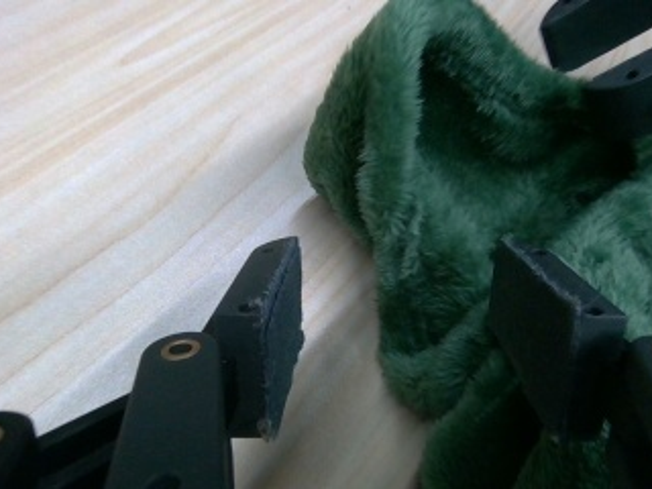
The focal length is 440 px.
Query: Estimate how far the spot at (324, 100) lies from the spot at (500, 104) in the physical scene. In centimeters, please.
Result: 5.3 centimeters.
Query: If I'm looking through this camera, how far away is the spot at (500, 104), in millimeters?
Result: 131 millimeters.
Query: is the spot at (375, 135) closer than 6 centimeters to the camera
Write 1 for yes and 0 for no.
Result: 0
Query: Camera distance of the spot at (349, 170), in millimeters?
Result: 127 millimeters.
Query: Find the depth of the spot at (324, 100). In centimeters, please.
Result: 12.6 centimeters.
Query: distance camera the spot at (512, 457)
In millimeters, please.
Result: 86 millimeters.
